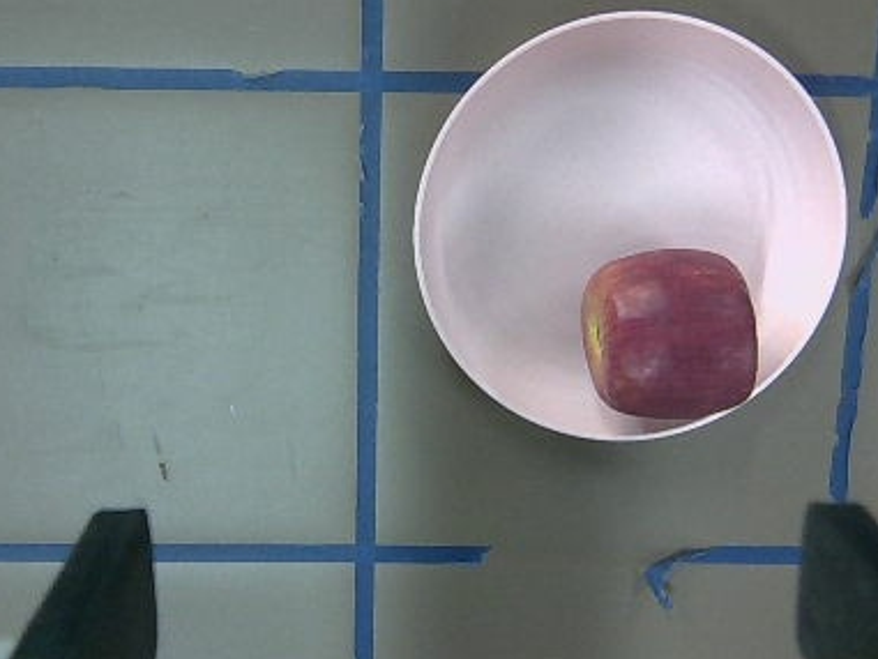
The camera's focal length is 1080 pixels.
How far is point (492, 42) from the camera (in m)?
0.494
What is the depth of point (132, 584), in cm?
13.3
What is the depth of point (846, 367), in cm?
52.9
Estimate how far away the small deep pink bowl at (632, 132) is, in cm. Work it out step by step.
Real span ≈ 19.4 cm
Opposite edges: (415, 225), (844, 225)
Apparent span = 844 - 415 = 429 px
Depth = focal length * real span / apparent span = 1080 * 19.4 / 429 = 48.8 cm
